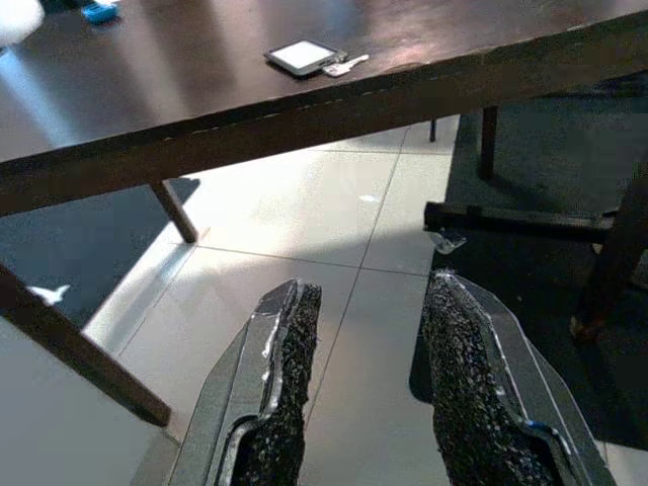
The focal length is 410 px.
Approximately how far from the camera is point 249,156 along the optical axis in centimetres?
44.7

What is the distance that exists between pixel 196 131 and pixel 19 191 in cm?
21.8

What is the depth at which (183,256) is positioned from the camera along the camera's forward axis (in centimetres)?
130.6

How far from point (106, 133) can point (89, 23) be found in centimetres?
52.8

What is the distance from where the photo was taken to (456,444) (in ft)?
0.27

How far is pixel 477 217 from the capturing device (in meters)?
1.03

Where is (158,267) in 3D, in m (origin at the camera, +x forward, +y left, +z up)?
(1.291, 0.528, -0.075)

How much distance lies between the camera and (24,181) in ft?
1.44

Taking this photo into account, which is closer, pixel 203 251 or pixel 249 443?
pixel 249 443

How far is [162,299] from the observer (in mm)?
1190

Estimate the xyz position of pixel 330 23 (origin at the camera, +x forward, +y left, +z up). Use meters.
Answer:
(0.493, -0.005, 0.266)

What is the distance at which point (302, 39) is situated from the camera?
469mm

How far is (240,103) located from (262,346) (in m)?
0.36

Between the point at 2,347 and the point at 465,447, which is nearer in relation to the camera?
the point at 465,447

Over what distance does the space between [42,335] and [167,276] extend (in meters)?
0.61

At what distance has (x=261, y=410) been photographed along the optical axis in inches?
2.67

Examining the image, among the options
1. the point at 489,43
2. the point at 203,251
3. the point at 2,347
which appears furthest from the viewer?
the point at 203,251
